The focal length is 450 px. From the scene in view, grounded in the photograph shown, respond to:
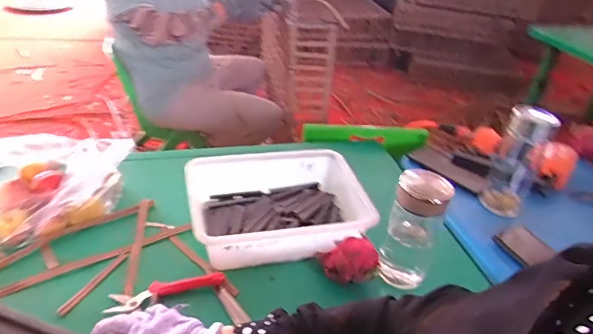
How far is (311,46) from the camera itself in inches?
52.99

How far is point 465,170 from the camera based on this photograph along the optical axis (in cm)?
91.5

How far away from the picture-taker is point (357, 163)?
1.030 metres

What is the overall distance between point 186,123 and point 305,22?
0.498 m

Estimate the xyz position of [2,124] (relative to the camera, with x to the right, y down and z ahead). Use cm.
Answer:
(-125.3, -18.2, 191.8)

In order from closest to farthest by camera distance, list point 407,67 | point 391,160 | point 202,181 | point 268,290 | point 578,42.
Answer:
point 268,290 → point 202,181 → point 391,160 → point 578,42 → point 407,67

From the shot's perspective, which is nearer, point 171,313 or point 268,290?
point 171,313

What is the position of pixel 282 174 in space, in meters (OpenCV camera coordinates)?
(-0.025, 0.013, 0.810)

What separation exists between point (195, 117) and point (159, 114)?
0.117 metres

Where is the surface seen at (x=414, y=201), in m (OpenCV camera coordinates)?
(0.152, 0.044, 0.581)

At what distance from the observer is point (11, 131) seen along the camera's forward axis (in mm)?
1826

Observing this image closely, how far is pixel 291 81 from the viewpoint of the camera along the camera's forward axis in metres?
1.475

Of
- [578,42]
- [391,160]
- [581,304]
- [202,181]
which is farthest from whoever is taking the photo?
[578,42]

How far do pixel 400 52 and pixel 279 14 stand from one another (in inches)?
54.92

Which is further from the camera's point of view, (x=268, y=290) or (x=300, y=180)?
(x=300, y=180)

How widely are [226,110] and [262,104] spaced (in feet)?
0.395

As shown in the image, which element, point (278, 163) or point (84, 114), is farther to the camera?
point (84, 114)

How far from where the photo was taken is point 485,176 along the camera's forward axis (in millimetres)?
905

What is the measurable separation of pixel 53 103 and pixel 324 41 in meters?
1.479

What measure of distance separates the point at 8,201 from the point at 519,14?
7.358ft

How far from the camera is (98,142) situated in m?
0.780

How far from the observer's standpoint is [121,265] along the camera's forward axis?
648mm

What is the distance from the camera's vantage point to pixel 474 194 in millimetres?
839
